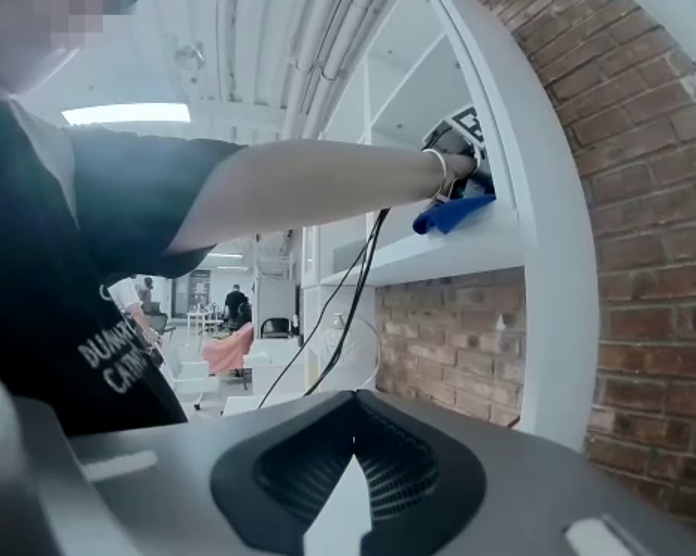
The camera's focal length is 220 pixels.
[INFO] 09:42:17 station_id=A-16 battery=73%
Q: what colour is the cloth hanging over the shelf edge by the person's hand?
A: The cloth is blue.
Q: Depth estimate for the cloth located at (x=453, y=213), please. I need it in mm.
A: The distance from the camera to the cloth located at (x=453, y=213) is 211 mm.
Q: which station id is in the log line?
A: The station id is A-16.
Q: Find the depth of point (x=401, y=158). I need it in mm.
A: Seen from the camera, point (x=401, y=158) lies at a depth of 237 mm.
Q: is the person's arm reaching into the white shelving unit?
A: Yes, the arm is stretched out into the shelving unit.
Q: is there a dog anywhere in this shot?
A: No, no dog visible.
